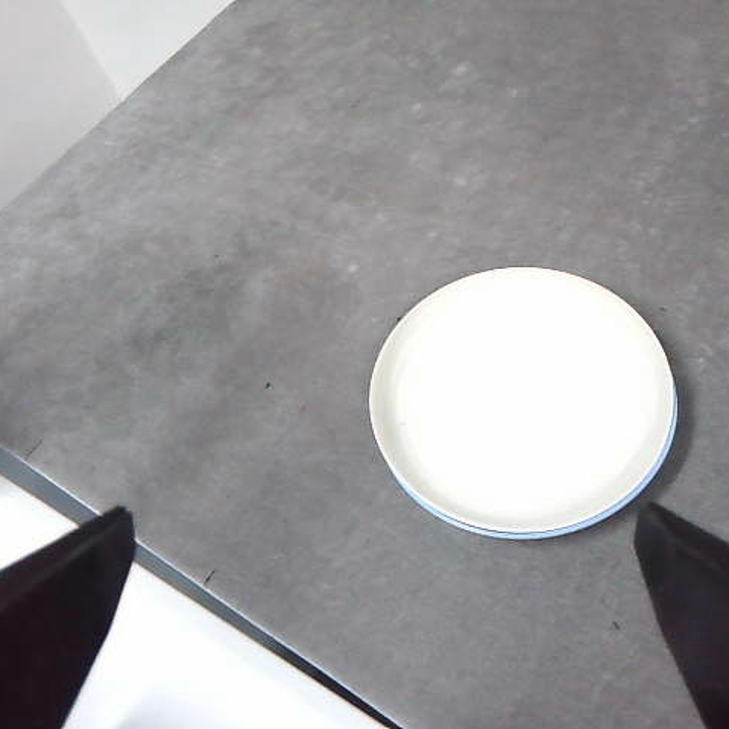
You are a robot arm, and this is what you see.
Approach-axis distance from fingertips to the white plate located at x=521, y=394, please. Measure in cm. Round it. Just the number.
=> 35
gripper has to go right for the white plate?
=> Yes
